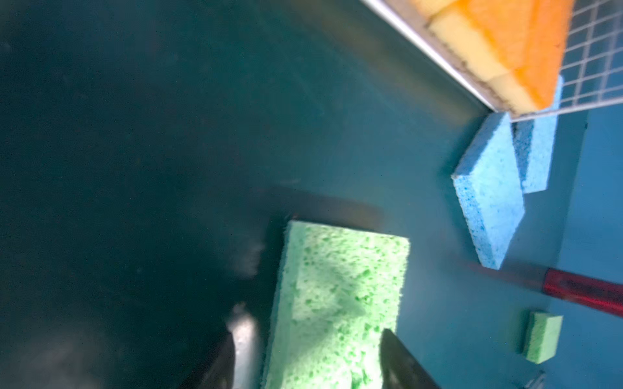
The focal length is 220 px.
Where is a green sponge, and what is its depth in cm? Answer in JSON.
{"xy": [342, 266], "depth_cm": 10.4}
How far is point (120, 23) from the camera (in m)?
0.07
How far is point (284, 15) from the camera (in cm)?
9.1
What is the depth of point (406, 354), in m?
0.08
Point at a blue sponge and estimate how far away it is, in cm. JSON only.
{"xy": [485, 177], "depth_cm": 17.6}
